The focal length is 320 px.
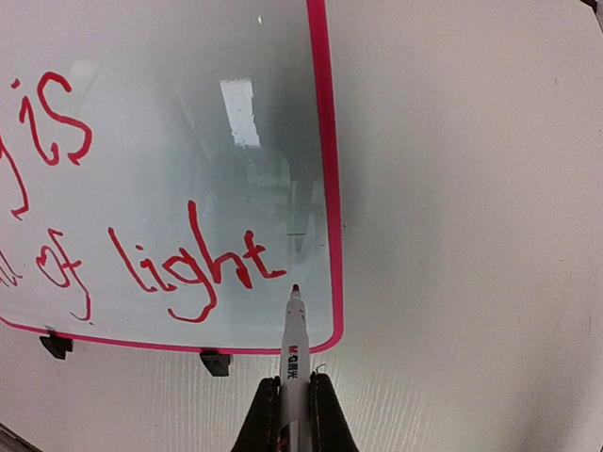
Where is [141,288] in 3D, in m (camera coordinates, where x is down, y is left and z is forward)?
(0.039, 0.096, 0.185)

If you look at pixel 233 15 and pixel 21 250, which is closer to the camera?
pixel 233 15

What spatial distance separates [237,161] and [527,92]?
1.000 feet

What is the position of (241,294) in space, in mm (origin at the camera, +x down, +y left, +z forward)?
(40, 31, 184)

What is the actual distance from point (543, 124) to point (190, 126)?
1.049 ft

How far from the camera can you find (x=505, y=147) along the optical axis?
24.7 cm

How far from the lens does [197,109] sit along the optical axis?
122mm

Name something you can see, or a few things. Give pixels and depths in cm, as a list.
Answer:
- white marker [293,344]: 10.9 cm

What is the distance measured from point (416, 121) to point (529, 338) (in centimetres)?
21.8

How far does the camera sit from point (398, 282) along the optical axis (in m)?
0.24

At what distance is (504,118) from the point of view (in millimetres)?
251

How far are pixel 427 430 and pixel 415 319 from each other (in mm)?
102

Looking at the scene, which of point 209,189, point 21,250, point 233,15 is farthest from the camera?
point 21,250

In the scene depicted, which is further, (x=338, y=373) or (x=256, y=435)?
(x=338, y=373)

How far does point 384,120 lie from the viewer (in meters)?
0.26

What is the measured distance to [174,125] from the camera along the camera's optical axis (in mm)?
126

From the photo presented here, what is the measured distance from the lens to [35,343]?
25.4 cm

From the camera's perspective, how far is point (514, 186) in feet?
0.79
